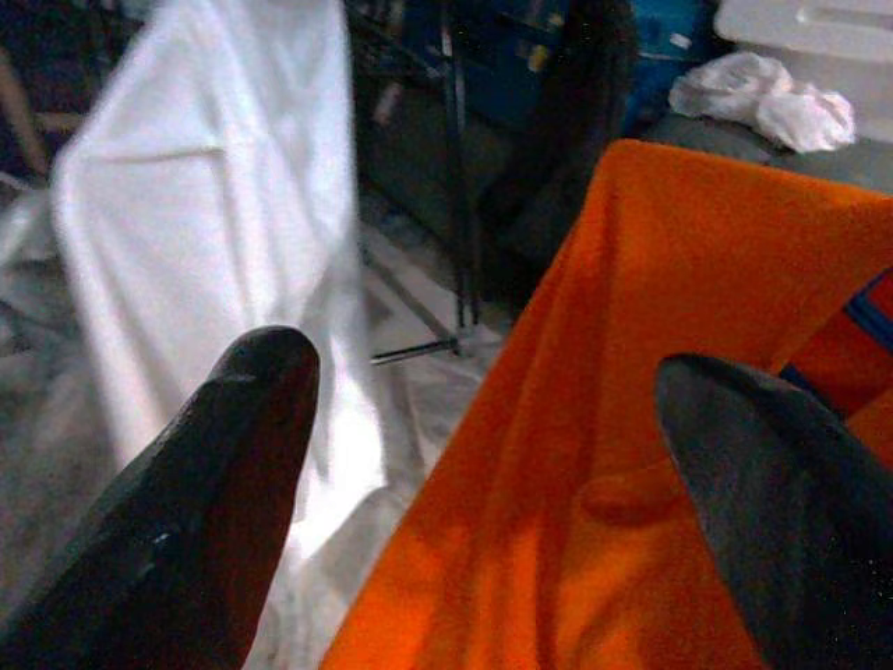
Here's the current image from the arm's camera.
| the cloth at pixel x=743, y=87 length (inches) | 9.2 |
| the cloth at pixel x=743, y=87 span across (inches) | 3.9 |
| farther target (the cloth at pixel x=743, y=87, the white garment at pixel x=205, y=187) | cloth |
